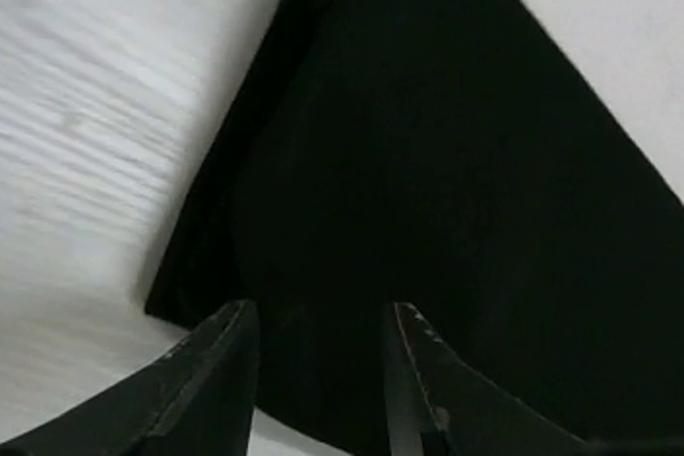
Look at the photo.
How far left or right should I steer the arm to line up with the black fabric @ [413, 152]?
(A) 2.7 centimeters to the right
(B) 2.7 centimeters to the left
A

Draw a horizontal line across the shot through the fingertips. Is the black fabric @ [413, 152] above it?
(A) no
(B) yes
B

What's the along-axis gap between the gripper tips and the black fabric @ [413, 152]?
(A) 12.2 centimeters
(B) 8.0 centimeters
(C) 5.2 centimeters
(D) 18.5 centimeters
B

